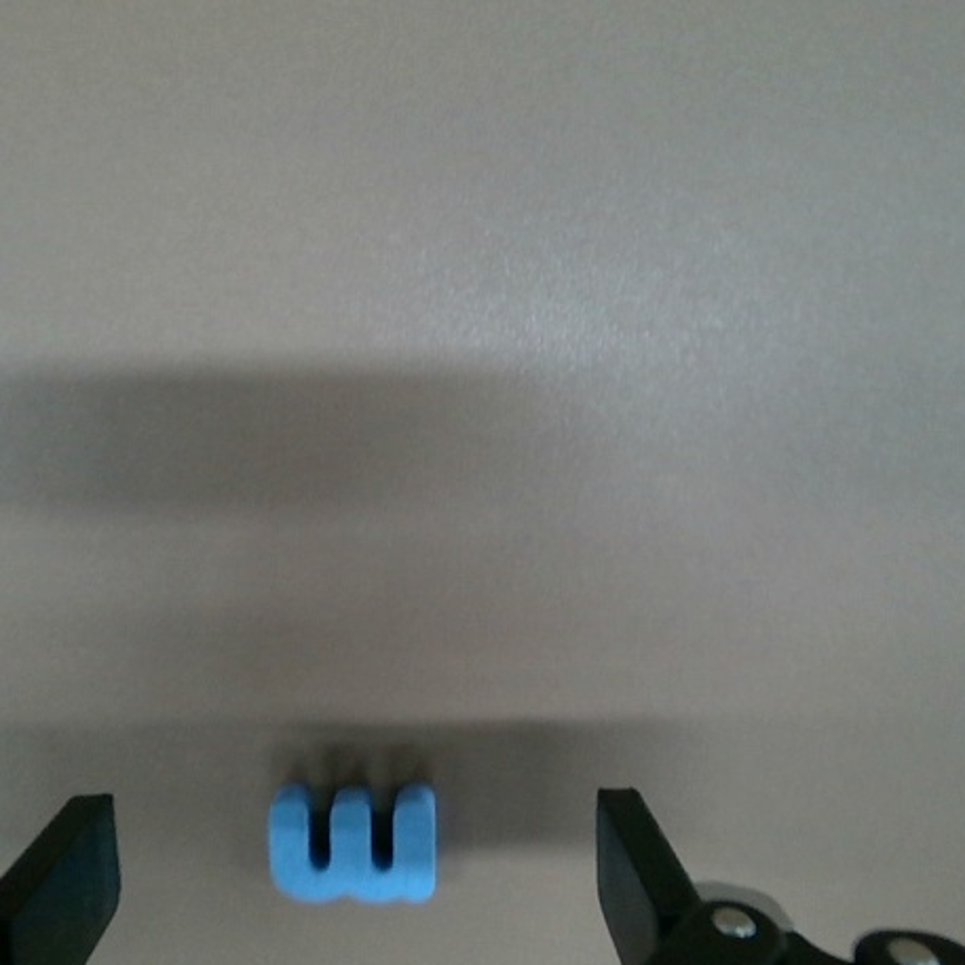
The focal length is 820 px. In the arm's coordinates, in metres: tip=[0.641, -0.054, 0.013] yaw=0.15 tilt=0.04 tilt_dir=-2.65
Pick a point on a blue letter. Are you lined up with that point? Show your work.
Blue letter: pixel (347, 843)
Where the gripper would land: (363, 767)
Gap right in the image ≈ -0.003 m
Gap up in the image ≈ -0.014 m
Image right, in the arm's axes = (cos(yaw), sin(yaw)) = (cos(0.15), sin(0.15)) = (0.989, 0.149)
Image up, in the arm's axes = (-sin(yaw), cos(yaw)) = (-0.149, 0.989)
Move = gap right × image right + gap up × image up = -0.003 × (0.989, 0.149) + (-0.014) × (-0.149, 0.989) = (-0.001, -0.014) m
New position = tip + move = (0.641, -0.054) + (-0.001, -0.014) = (0.640, -0.068) m
Distance to move = √((-0.001)² + (-0.014)²) = 0.014 m
Lined up (within 0.02 m)? 0.014 < 0.02, so yes
